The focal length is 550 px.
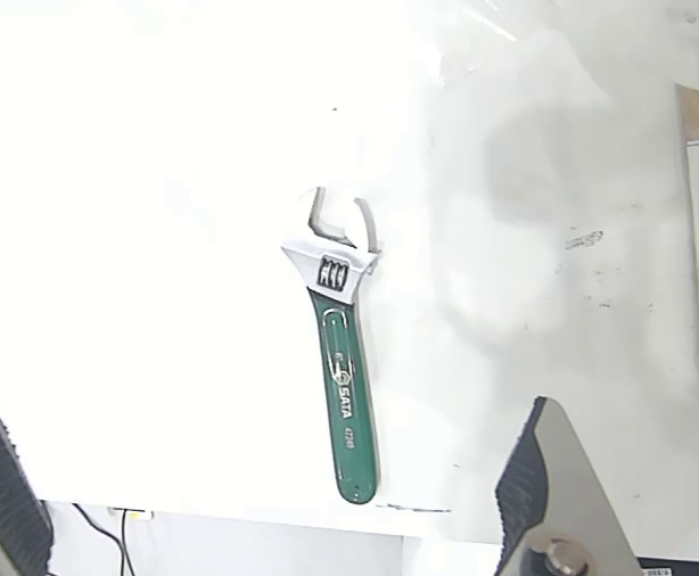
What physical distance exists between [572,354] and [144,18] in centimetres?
22.9

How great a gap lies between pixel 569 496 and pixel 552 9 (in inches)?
6.97

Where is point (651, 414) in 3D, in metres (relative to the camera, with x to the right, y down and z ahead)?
(0.127, 0.054, 0.241)

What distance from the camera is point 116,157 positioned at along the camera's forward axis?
0.833ft

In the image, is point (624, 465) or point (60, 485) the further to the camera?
point (60, 485)

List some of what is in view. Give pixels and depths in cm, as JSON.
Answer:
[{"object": "green-handled steel adjustable wrench", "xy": [339, 362], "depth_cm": 25.3}, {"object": "white table", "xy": [9, 112], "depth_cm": 25.7}]

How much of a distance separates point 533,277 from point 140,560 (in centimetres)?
119.9

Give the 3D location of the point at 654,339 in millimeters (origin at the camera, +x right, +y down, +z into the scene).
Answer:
(121, 21, 234)

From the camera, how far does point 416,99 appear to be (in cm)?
22.8

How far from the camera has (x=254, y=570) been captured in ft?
3.466

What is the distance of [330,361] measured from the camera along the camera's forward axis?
25.4 cm

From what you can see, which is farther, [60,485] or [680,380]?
[60,485]

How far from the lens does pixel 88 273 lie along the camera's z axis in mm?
272

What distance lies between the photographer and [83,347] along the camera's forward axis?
284 mm

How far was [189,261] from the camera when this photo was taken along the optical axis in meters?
0.260

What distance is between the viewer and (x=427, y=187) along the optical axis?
23.5 cm

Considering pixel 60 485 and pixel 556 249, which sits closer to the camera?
pixel 556 249

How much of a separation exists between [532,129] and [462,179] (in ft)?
0.096
